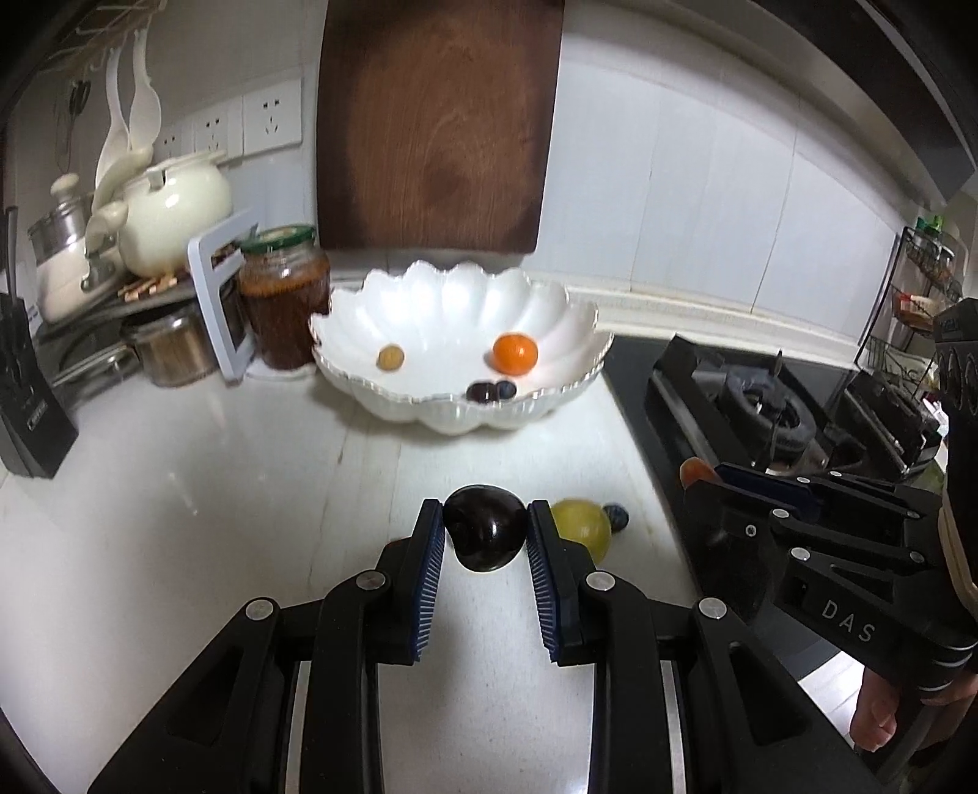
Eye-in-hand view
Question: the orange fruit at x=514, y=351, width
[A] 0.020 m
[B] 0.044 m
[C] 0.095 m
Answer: [B]

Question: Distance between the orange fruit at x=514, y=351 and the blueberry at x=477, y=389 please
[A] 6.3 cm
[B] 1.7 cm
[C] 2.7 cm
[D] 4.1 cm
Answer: [A]

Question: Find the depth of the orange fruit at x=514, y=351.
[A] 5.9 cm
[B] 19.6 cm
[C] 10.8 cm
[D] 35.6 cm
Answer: [D]

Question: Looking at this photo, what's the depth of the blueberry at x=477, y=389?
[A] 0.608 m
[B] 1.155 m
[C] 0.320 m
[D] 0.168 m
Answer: [C]

